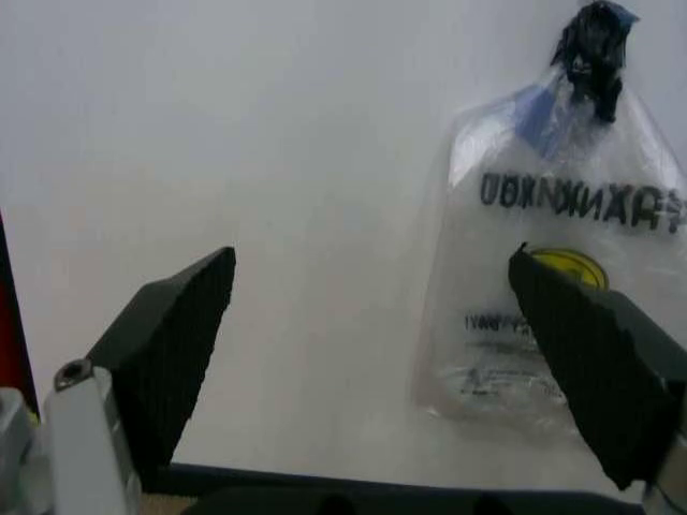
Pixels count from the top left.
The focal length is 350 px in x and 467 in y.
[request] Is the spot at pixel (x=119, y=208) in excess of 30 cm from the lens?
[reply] Yes.
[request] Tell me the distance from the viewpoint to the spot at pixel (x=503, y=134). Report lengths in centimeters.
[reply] Somewhere near 43.5 cm.
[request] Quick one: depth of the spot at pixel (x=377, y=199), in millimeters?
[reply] I'd say 488 mm.
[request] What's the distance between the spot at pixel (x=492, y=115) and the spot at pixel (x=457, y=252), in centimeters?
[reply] It's about 13.6 cm.
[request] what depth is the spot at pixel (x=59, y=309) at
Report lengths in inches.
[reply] About 21.0 in from the camera.
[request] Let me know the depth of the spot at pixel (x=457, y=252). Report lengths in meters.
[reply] 0.457 m.
